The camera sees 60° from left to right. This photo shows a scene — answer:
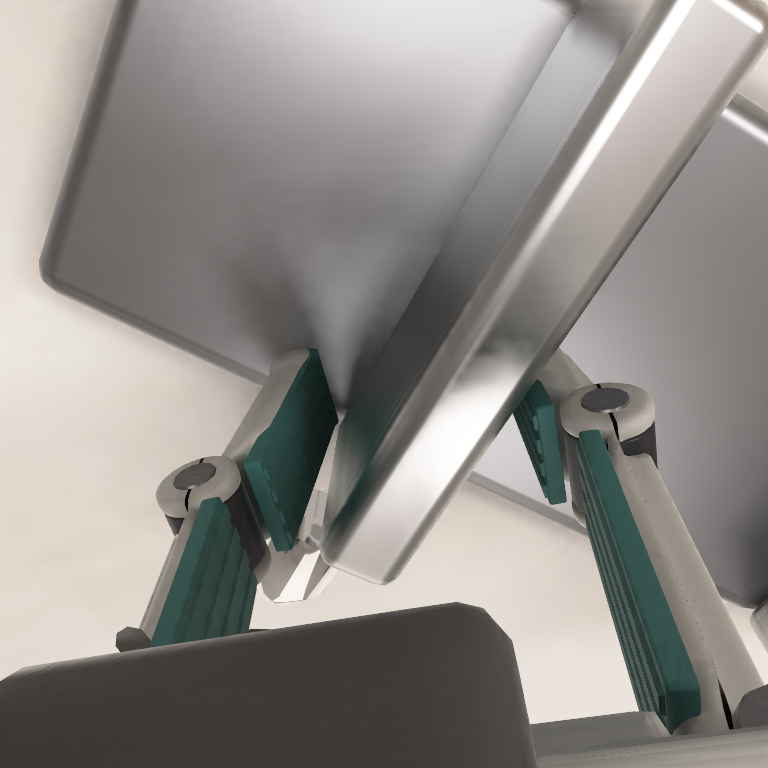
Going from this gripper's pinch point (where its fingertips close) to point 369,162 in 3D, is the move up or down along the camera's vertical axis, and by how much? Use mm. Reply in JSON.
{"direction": "up", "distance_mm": 58}

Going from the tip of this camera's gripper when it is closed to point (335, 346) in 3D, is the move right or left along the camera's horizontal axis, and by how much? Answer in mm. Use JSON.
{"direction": "left", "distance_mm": 20}

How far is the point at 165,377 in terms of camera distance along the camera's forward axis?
216mm

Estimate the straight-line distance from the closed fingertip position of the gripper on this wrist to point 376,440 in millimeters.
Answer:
35

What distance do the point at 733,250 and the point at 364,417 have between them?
106 mm

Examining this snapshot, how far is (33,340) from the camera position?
21.2 centimetres

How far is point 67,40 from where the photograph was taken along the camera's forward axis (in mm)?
174

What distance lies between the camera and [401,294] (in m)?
0.180

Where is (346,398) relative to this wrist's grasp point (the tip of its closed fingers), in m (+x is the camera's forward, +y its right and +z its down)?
(0.021, -0.017, 0.001)

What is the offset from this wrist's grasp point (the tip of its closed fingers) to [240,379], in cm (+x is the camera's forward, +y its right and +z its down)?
(4.4, -5.3, -0.5)

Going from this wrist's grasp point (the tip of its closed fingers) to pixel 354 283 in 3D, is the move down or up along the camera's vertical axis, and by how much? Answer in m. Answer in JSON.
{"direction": "up", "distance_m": 0.030}

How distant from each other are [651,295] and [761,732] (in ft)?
0.482

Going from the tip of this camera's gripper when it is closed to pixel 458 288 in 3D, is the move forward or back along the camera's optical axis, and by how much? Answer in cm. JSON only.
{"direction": "back", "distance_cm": 4.1}

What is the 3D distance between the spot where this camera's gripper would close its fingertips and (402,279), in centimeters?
3.2

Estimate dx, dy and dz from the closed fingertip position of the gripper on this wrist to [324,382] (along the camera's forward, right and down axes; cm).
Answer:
(1.3, -2.3, -0.4)

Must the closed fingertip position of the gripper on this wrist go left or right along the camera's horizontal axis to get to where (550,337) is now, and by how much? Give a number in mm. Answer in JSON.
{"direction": "right", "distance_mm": 24}

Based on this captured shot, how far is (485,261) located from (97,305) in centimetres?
11.6

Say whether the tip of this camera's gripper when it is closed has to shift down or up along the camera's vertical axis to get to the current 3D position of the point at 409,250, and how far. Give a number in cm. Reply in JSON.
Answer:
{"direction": "up", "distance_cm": 3.8}

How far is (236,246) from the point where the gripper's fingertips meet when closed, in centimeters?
6.0

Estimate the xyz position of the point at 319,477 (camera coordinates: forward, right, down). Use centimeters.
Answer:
(23.3, -2.3, 3.3)
